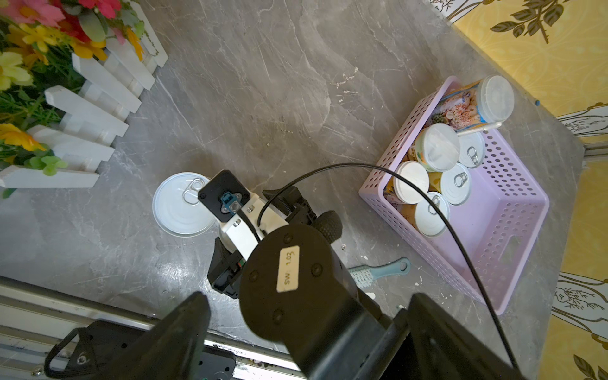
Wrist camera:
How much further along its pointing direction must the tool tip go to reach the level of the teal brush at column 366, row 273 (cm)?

21.4 cm

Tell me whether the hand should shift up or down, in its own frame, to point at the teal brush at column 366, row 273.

down

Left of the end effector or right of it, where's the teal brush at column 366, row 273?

right

